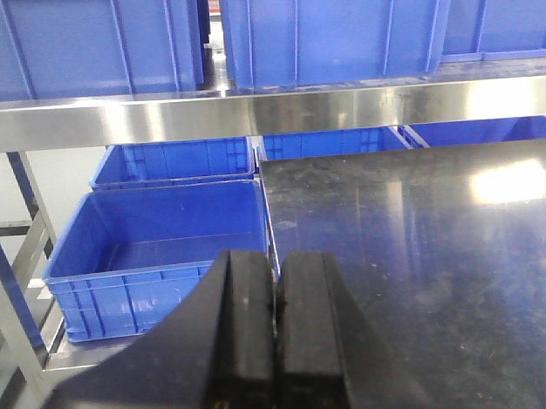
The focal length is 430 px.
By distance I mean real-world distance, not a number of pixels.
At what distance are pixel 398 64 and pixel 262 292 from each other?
0.594 metres

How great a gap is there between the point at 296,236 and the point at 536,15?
589mm

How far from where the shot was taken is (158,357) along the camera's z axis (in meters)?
0.071

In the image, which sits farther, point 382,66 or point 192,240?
point 192,240

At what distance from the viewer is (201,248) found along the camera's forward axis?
1.058 meters

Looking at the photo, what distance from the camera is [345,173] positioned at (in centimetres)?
57.1

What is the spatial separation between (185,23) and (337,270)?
0.531 meters

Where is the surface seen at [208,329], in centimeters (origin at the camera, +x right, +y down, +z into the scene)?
(-1.2, 2.3, 8.1)

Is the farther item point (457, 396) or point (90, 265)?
point (90, 265)

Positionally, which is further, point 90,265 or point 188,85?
point 90,265

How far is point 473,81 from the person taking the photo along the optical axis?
0.571 meters

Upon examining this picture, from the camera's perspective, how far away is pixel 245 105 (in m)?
0.534

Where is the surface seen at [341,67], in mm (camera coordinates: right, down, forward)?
(98, -197, 616)

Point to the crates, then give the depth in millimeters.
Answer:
(159, 245), 1076 millimeters

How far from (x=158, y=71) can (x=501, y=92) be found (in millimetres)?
463

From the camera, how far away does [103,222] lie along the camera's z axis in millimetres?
1040

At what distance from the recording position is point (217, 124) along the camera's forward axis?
544 mm

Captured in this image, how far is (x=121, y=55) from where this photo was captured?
0.562m
